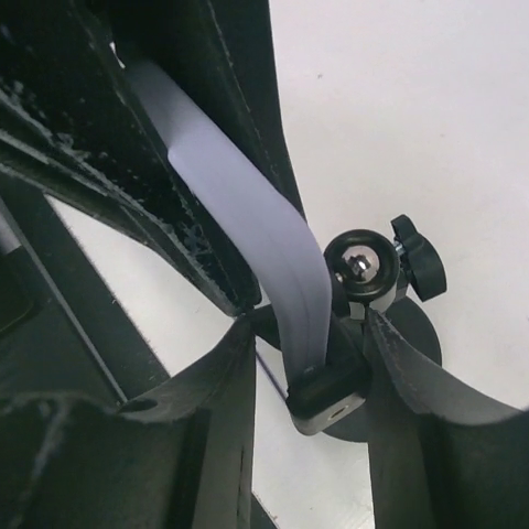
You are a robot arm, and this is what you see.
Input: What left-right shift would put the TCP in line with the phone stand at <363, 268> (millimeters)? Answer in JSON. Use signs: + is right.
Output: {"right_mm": 19}
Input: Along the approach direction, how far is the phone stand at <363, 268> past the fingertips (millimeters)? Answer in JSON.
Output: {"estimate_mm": 25}
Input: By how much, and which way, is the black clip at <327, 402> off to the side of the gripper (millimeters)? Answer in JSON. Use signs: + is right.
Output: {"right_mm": 4}
